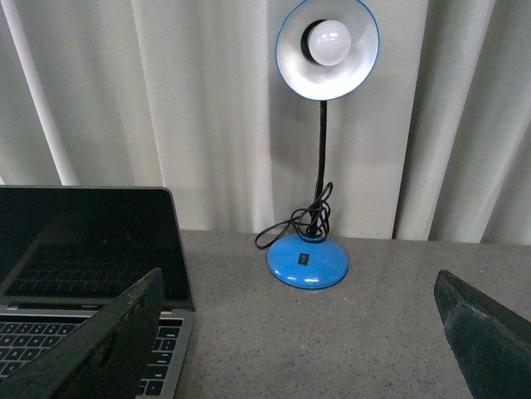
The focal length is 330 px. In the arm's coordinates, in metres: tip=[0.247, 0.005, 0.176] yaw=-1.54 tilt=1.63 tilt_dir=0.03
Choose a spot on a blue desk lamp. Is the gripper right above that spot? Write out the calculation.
Blue desk lamp: pixel (309, 262)
Where the gripper would land: below the picture
Gap right in the picture ~ 0.055 m
Gap up in the picture ~ 0.352 m
Picture right, in the arm's axes = (cos(yaw), sin(yaw)) = (cos(-1.54), sin(-1.54)) = (0.031, -1.000)
Picture up, in the arm's axes = (-sin(yaw), cos(yaw)) = (1.000, 0.031)
Move = gap right * picture right + gap up * picture up = 0.055 * (0.031, -1.000) + 0.352 * (1.000, 0.031) = (0.354, -0.044) m
Target = tip + move = (0.247, 0.005) + (0.354, -0.044) = (0.601, -0.039) m
Distance to move = sqrt(0.354**2 + (-0.044)**2) = 0.357 m
Lined up (within 0.02 m)? 0.357 >= 0.02, so no
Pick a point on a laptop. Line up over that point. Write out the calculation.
Laptop: pixel (84, 275)
Where the gripper would land: below the picture
Gap right in the picture ~ -0.247 m
Gap up in the picture ~ 0.257 m
Picture right, in the arm's axes = (cos(yaw), sin(yaw)) = (cos(-1.54), sin(-1.54)) = (0.031, -1.000)
Picture up, in the arm's axes = (-sin(yaw), cos(yaw)) = (1.000, 0.031)
Move = gap right * picture right + gap up * picture up = -0.247 * (0.031, -1.000) + 0.257 * (1.000, 0.031) = (0.249, 0.255) m
Target = tip + move = (0.247, 0.005) + (0.249, 0.255) = (0.496, 0.260) m
Distance to move = sqrt(0.249**2 + 0.255**2) = 0.356 m
Lined up to begin with (within 0.02 m)? 0.356 >= 0.02, so no
